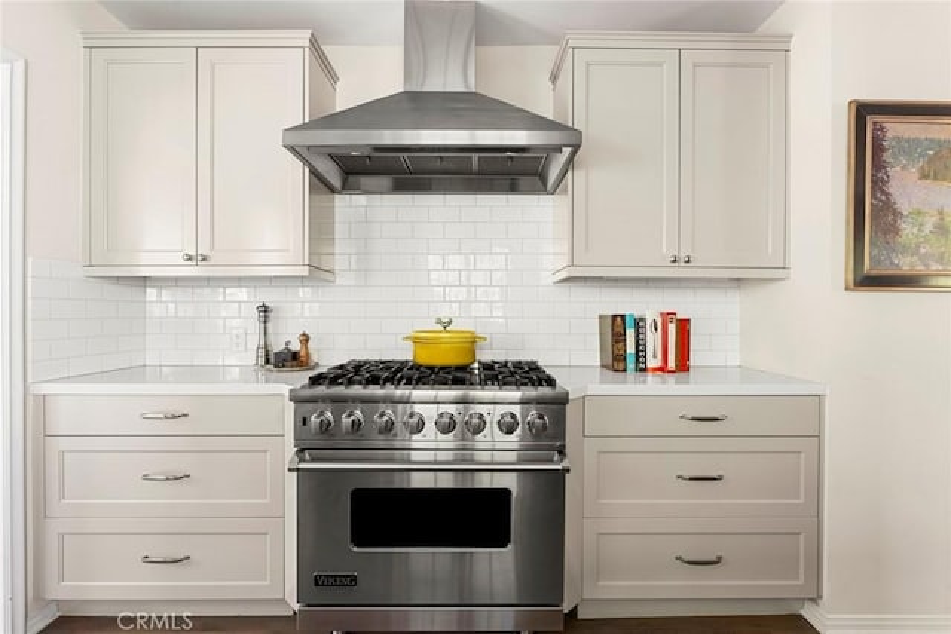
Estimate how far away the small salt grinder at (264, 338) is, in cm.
295.5
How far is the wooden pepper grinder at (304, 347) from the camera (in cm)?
293.6
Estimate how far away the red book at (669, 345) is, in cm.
280.1
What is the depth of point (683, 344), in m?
2.859
